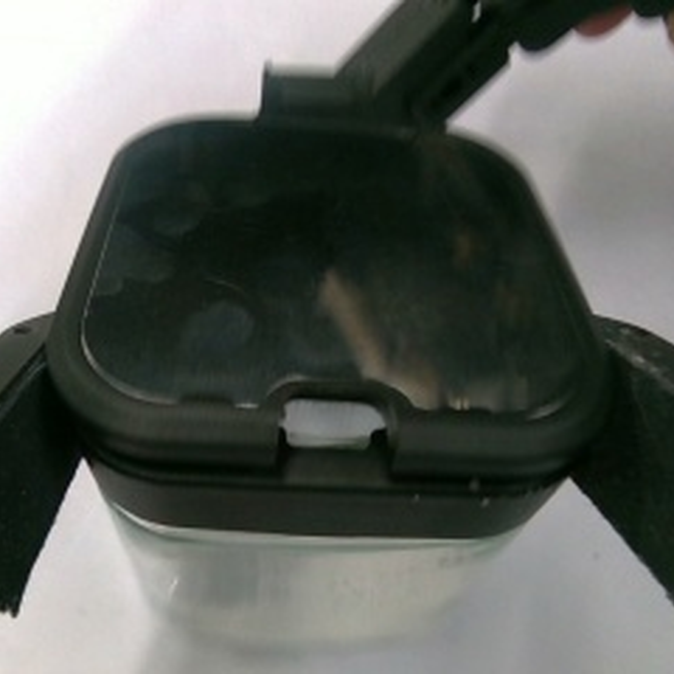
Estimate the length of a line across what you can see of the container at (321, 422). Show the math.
Physical size ~ 7.1 cm
Edge pixels: (54, 381), (608, 381)
Size in the image = 608 - 54 = 554 px
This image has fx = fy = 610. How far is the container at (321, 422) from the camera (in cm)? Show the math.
Depth = focal length * physical size / size in the image = 610 * 7.1 / 554 = 7.8 cm
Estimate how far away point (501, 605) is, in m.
0.153
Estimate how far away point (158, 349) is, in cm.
8.0
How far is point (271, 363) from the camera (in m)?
0.079
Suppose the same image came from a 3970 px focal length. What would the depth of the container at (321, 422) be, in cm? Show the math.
Depth = focal length * physical size / size in the image = 3970 * 7.1 / 554 = 50.9 cm
